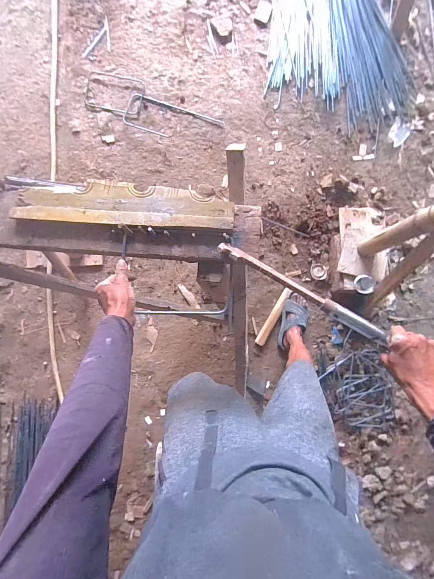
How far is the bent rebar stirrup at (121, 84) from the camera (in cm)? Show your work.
Edges: (86, 82), (145, 93)
Physical size ≈ 27.2 cm
Size in pixels = √((145 - 86)² + (93 - 82)²) = 60 px
Focal length ≈ 290 px
Depth = focal length · physical size / size in pixels = 290 · 27.2 / 60 = 131.5 cm
